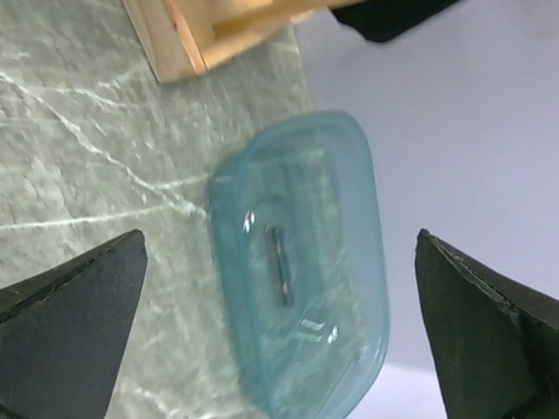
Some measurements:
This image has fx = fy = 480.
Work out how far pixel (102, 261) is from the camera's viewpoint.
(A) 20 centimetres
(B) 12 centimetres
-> (B)
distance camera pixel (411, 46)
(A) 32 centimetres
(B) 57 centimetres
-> (B)
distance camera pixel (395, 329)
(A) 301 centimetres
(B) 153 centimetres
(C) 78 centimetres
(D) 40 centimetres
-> (C)
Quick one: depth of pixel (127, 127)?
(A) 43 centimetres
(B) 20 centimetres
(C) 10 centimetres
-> (A)
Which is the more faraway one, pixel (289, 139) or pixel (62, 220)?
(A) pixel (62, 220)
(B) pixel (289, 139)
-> (B)
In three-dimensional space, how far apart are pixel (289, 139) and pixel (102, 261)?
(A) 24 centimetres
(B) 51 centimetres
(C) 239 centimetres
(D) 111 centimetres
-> (B)
